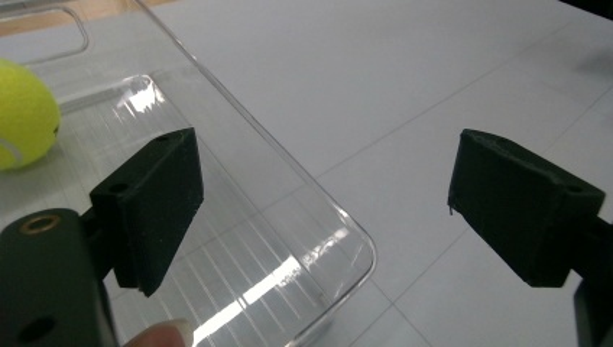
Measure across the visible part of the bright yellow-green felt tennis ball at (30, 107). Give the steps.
Real span: about 5.2 cm
Endpoints: (30, 73), (30, 162)
Span in pixels = 162 - 73 = 89 px
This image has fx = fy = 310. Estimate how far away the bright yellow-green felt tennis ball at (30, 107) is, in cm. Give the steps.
Depth = focal length * real span / span in pixels = 310 * 5.2 / 89 = 18.1 cm
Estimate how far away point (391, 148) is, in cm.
24.2
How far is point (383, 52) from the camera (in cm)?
33.5
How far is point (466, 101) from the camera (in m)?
0.294
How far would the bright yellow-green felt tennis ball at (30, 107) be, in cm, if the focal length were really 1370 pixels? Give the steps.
Depth = focal length * real span / span in pixels = 1370 * 5.2 / 89 = 80.0 cm
